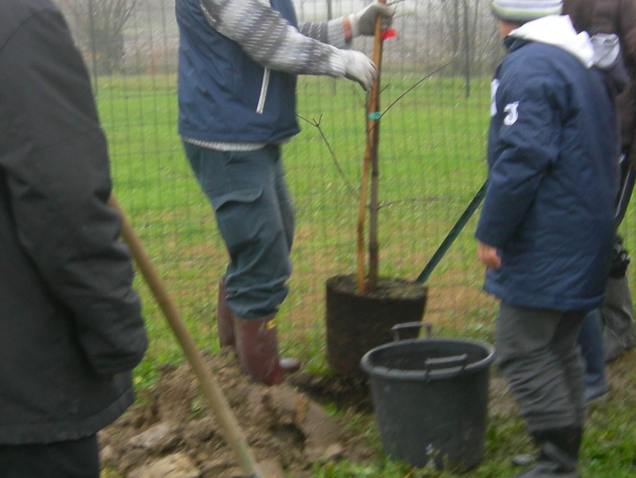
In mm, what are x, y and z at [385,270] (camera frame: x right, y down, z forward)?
(411, 191, 6155)

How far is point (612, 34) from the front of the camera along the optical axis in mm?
4127

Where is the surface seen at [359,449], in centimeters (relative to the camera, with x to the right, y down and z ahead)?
(16, 82, 399)

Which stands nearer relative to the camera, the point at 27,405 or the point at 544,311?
the point at 27,405

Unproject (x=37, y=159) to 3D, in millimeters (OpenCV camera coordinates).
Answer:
(-583, -166, 2107)

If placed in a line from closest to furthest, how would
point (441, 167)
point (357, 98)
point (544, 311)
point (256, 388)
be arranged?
point (544, 311)
point (256, 388)
point (357, 98)
point (441, 167)

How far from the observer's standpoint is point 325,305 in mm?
4705

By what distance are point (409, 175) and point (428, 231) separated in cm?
47

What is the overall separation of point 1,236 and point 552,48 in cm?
196

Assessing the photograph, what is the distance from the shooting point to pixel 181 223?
24.2ft

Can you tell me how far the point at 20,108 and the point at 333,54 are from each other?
216cm

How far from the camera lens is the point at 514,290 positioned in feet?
11.2

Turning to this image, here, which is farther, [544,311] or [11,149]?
[544,311]

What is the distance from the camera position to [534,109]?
324 centimetres

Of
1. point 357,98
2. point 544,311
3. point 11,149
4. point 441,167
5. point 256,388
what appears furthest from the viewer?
point 441,167

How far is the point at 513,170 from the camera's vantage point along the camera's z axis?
10.7 feet

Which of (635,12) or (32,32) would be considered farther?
(635,12)

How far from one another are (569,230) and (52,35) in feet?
6.17

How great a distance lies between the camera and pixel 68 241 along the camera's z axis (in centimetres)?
215

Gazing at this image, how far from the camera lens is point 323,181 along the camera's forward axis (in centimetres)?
730

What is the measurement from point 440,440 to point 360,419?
2.25 ft

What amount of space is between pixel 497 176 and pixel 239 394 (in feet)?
4.67

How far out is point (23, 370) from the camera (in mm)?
2247
